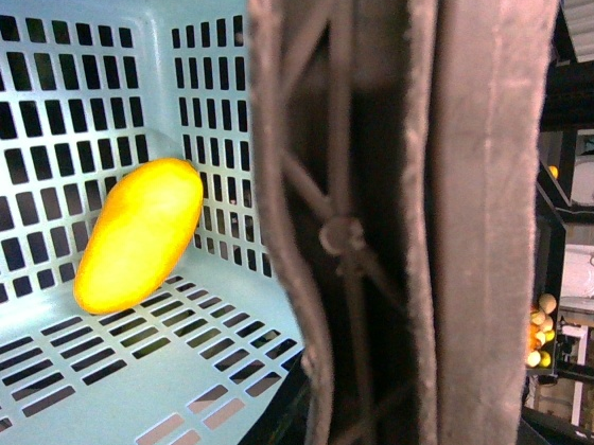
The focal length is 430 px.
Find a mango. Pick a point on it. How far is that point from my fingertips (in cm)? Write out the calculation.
Where the fingertips would meet: pixel (377, 327), depth ≈ 10.2 cm
Mango: pixel (139, 233), depth ≈ 27.5 cm
Ahead = object depth − fingertip depth = 27.5 − 10.2 = 17.3 cm
Right of the fingertips ≈ -13.9 cm
Down from the fingertips ≈ -2.5 cm
Straight-line distance = √(ahead² + right² + down²) = √(17.3² + (-13.9)² + (-2.5)²) = 22.3 cm
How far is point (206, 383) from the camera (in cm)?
24.8
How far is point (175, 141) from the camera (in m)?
0.315
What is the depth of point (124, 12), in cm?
27.3
